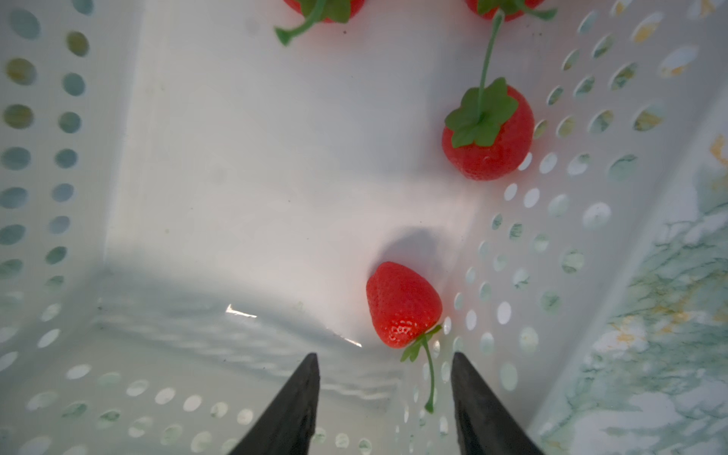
### Tell me the horizontal and vertical moves to align the end effector with the white basket at (256,171).
Left: 0.065 m / up: 0.051 m.

### How far are the fingers' ends from the strawberry at (405,304)?
Roughly 0.036 m.

### How far does the arm still need to advance before the fingertips are even with the white basket at (256,171)?
Roughly 0.068 m.

